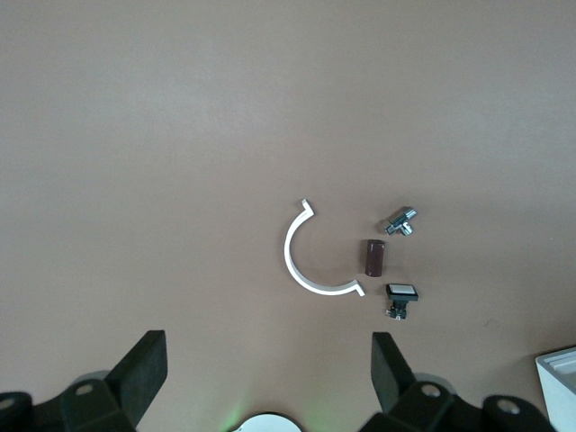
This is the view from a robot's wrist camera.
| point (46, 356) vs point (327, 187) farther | point (46, 356) |
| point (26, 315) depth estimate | 27.2 inches |
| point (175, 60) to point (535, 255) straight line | 27.8 inches |
